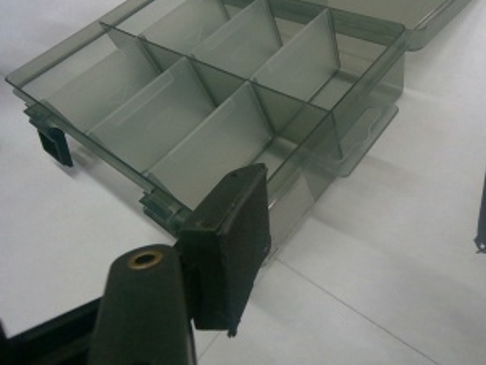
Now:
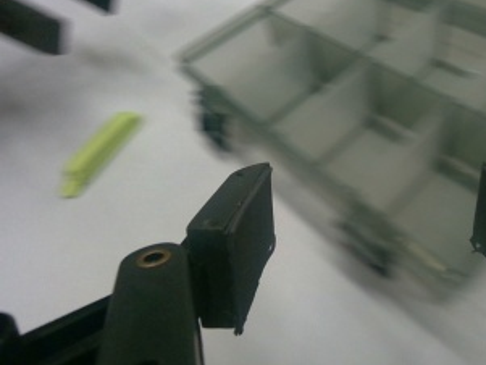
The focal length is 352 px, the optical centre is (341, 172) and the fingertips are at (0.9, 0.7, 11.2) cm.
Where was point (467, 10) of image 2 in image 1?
[281, 1]
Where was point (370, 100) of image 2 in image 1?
[204, 95]
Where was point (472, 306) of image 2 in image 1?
[283, 263]
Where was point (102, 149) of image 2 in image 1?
out of view
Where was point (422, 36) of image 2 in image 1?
[247, 30]
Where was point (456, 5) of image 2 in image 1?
out of view
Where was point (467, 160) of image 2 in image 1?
[289, 136]
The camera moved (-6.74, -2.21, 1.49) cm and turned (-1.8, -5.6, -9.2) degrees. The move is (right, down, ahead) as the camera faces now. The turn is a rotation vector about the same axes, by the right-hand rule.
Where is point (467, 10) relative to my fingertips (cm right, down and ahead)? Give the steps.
In image 1: (281, 1)
Lens distortion: small
With the camera's turn undone = (281, 1) rotated by (1.8, 5.6, 9.2) degrees = (344, -16)
Shift in x = 344 - 467 = -123 px
Pixels from centre = 344 - 341 = 3 px
Depth = (focal length * move right - pixels from centre * move ahead) / shift = (352 * (-6.74) - 3 * 1.49) / (-123) = (-2372.48 - 4.47) / (-123) = -2376.95 / (-123) = 19.3 cm
Right of the camera = (x - centre x) * depth / focal length = (467 - 341) * 19.3 / 352 = 6.9 cm
Down from the camera = (y - centre y) * depth / focal length = (10 - 172) * 19.3 / 352 = -8.9 cm
From the fingertips = (right, down, depth) - fingertips = (6.9, -8.9, 19.3) - (0.9, 0.7, 11.2) = (6.0, -9.6, 8.1) cm
Between the fingers? no
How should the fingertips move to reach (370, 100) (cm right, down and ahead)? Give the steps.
In image 1: (204, 95)
Lens distortion: small
With the camera's turn undone = (204, 95) rotated by (1.8, 5.6, 9.2) degrees = (256, 68)
Shift in x = 256 - 370 = -114 px
Pixels from centre = 256 - 341 = -85 px
Depth = (focal length * move right - pixels from centre * move ahead) / shift = (352 * (-6.74) - (-85) * 1.49) / (-114) = (-2372.48 - (-126.65)) / (-114) = -2245.83 / (-114) = 19.7 cm
Right of the camera = (x - centre x) * depth / focal length = (370 - 341) * 19.7 / 352 = 1.6 cm
Down from the camera = (y - centre y) * depth / focal length = (100 - 172) * 19.7 / 352 = -4.0 cm
From the fingertips = (right, down, depth) - fingertips = (1.6, -4.0, 19.7) - (0.9, 0.7, 11.2) = (0.7, -4.7, 8.5) cm
Between the fingers? no
